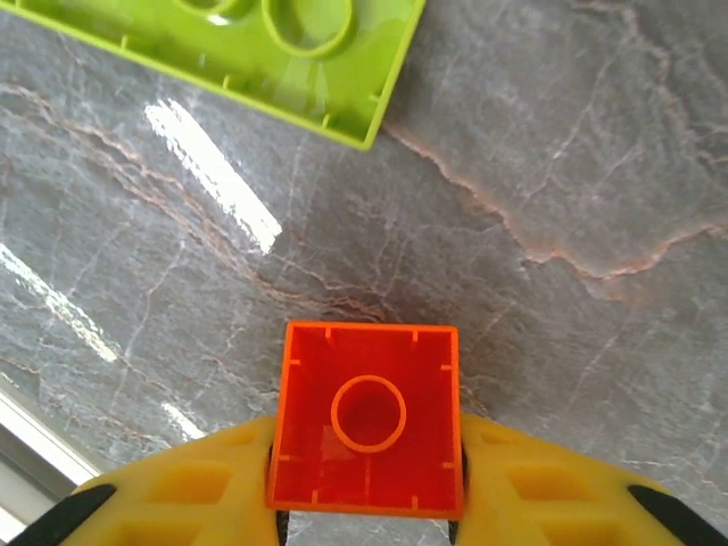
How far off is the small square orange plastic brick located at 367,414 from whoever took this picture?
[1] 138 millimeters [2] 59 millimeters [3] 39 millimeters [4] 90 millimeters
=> 4
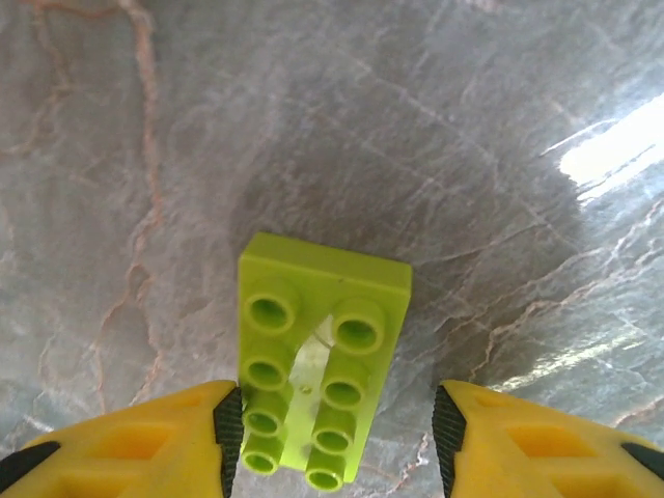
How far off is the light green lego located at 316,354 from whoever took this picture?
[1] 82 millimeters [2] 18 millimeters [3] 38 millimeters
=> 1
